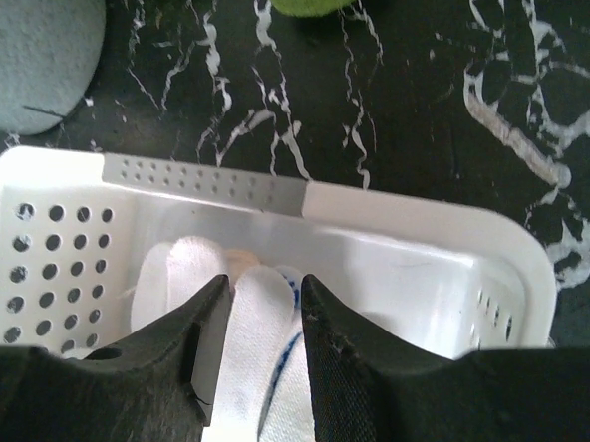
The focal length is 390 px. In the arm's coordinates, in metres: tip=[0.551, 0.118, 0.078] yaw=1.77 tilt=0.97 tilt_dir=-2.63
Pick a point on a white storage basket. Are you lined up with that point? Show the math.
White storage basket: pixel (453, 278)
Where the gripper would land if lowered straight down: (282, 280)
Offset right in the image ≈ 0.066 m
Offset up in the image ≈ 0.001 m
Image right, in the arm's axes = (cos(yaw), sin(yaw)) = (cos(1.77), sin(1.77)) = (-0.198, 0.980)
Image up, in the arm's axes = (-sin(yaw), cos(yaw)) = (-0.980, -0.198)
Move = offset right * image right + offset up * image up = 0.066 * (-0.198, 0.980) + 0.001 * (-0.980, -0.198) = (-0.014, 0.064) m
New position = tip + move = (0.551, 0.118) + (-0.014, 0.064) = (0.537, 0.182) m
Length of the move = sqrt((-0.014)^2 + 0.064^2) = 0.066 m
Lined up (within 0.02 m)? 0.066 >= 0.02, so no
